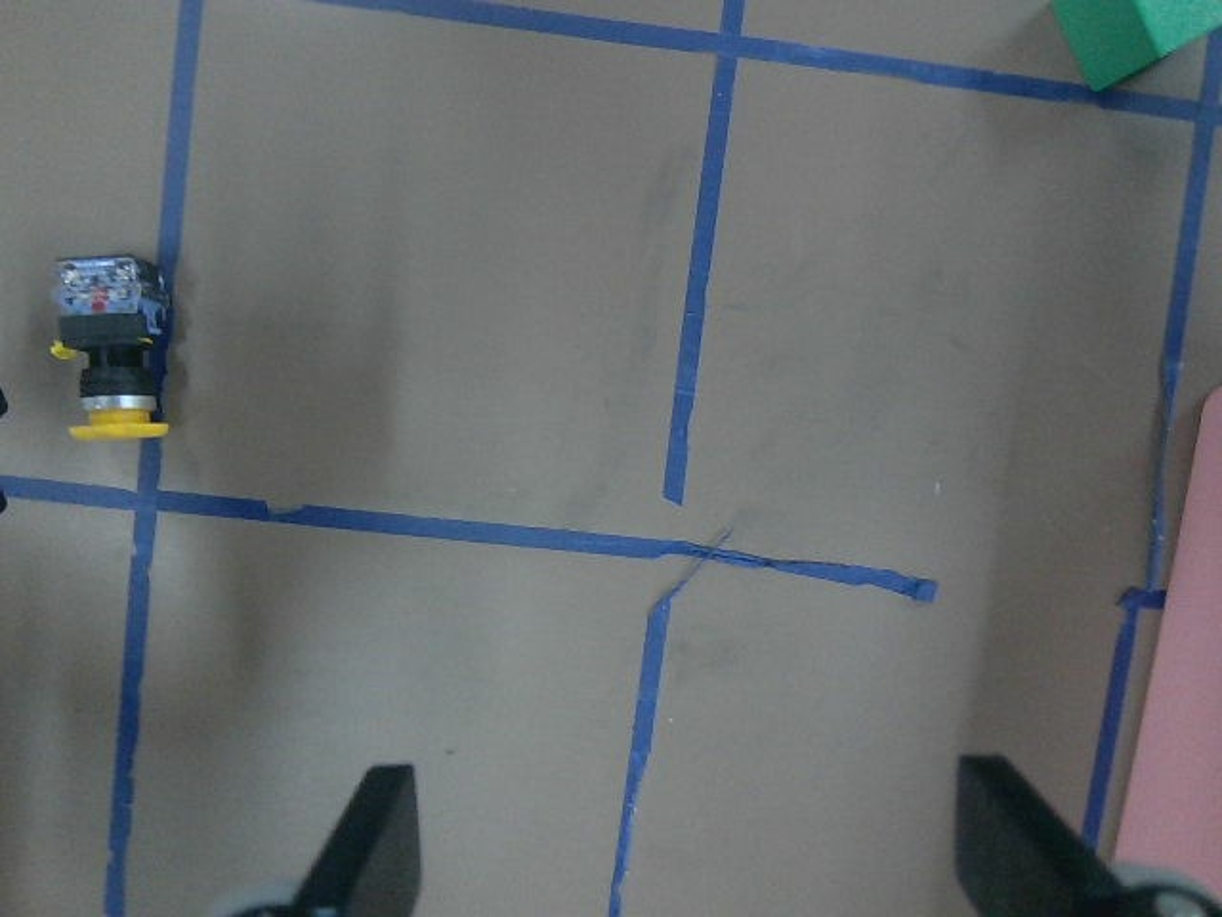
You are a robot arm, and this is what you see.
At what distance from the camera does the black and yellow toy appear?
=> 37.3 cm
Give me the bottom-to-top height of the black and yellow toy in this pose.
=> 3.0 cm
